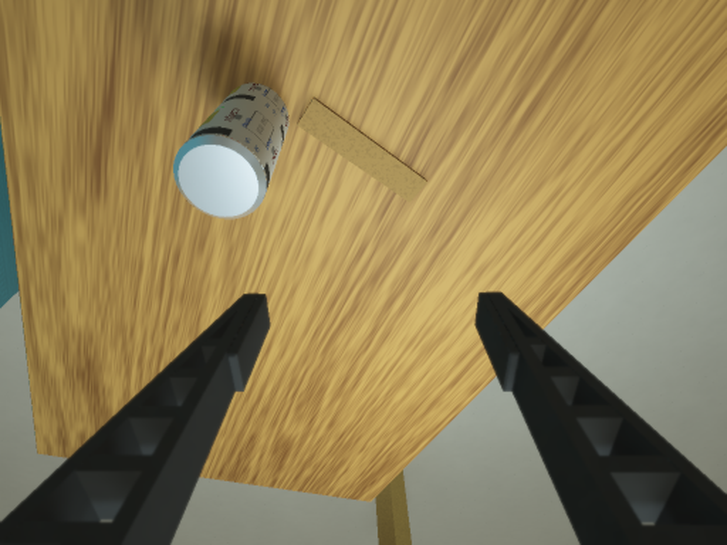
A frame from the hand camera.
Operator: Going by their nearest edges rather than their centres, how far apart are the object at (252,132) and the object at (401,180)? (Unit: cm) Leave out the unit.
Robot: 0.7
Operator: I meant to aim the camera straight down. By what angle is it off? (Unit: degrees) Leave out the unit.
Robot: 38
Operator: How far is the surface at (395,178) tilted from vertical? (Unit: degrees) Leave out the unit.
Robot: 90
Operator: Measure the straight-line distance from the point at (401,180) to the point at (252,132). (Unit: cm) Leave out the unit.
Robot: 16.8
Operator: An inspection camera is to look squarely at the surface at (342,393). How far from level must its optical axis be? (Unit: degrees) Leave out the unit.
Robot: 90
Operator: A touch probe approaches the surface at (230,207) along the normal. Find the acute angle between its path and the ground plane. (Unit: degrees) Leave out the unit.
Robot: 89
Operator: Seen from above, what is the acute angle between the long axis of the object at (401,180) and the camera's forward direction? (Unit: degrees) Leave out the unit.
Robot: 50
